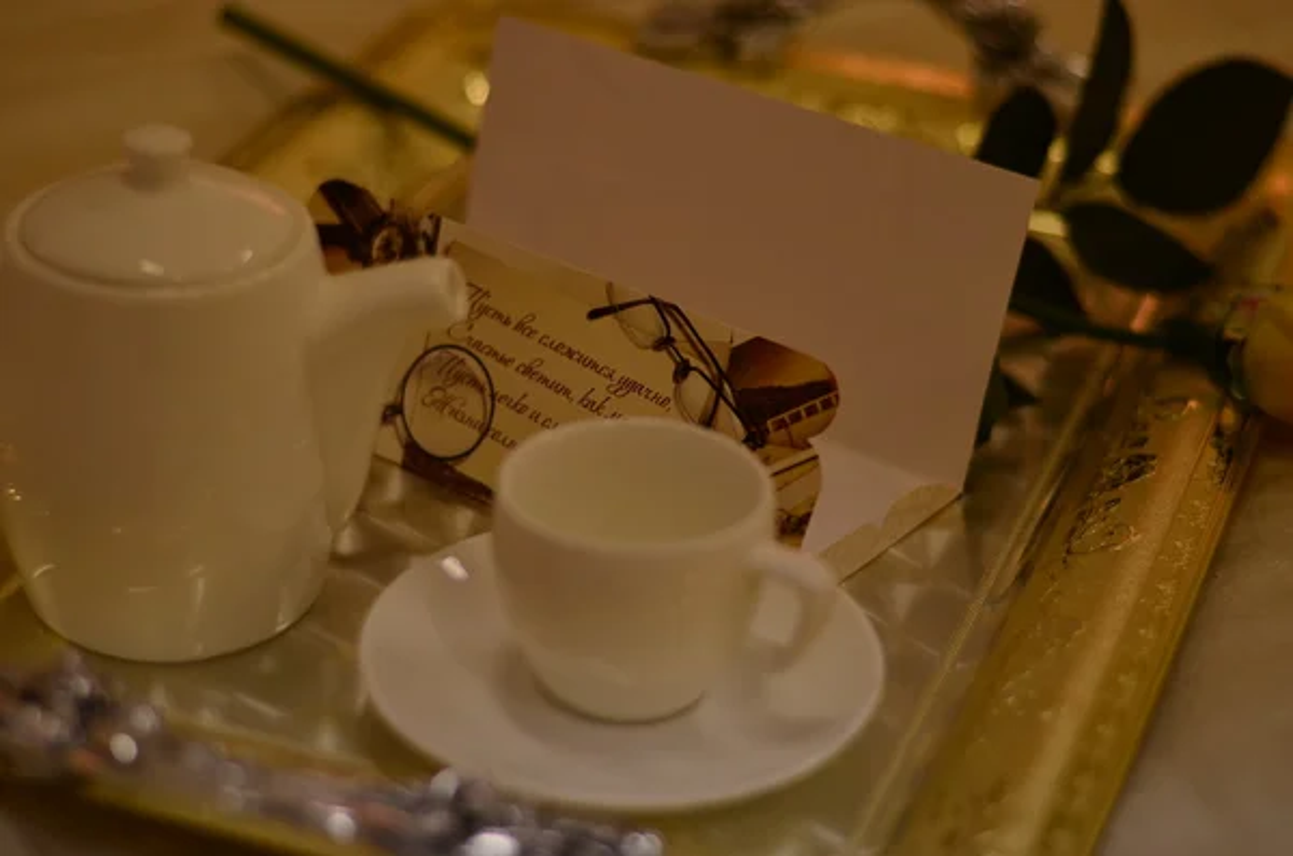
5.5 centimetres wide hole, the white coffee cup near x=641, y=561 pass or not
No
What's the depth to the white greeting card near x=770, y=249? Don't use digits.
Sixty-six centimetres
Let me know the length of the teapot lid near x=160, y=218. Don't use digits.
Six centimetres
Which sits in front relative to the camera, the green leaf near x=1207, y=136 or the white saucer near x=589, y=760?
The white saucer
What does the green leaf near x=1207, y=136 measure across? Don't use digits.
Four centimetres
